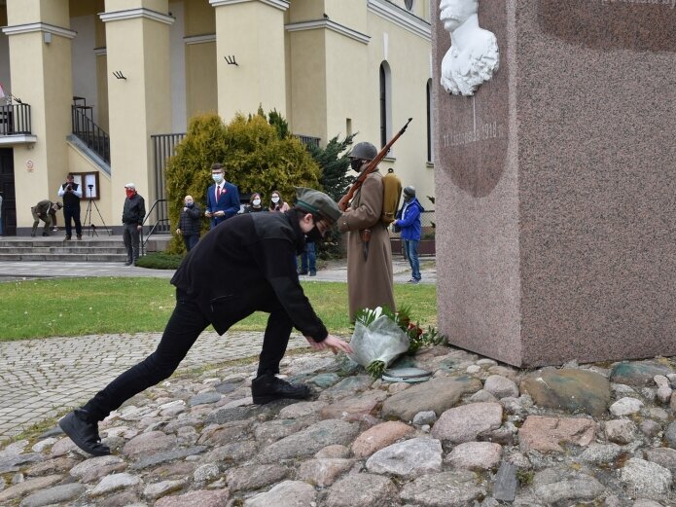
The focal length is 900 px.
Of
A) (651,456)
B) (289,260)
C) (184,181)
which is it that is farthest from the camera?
(184,181)

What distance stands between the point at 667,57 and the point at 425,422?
266 centimetres

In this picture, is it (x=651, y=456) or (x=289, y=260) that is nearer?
(x=651, y=456)

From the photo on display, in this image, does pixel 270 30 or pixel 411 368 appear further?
pixel 270 30

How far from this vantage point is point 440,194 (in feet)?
20.6

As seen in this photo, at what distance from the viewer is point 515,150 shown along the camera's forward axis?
17.0ft

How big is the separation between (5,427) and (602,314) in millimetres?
4079

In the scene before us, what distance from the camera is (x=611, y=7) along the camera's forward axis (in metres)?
5.31

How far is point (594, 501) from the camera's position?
3.83 meters

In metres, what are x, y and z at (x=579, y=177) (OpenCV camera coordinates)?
(1.41, -0.44, 5.23)

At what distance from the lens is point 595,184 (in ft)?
17.3

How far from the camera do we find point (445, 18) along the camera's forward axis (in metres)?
5.82

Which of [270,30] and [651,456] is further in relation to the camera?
[270,30]

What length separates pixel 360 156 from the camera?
727cm

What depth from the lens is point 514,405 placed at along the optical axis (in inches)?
185

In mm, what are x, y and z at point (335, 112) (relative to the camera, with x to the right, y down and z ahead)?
(-87, -4234, 26972)

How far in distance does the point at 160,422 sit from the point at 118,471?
0.83 metres

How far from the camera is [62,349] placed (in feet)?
30.7

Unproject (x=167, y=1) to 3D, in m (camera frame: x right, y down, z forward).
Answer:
(-5.04, -7.46, 26.66)

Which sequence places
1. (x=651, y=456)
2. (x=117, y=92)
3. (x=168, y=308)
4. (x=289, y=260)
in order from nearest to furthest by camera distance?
(x=651, y=456)
(x=289, y=260)
(x=168, y=308)
(x=117, y=92)

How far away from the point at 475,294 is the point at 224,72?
19.5 meters

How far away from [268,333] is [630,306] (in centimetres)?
223

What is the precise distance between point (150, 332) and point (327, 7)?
18.3 m
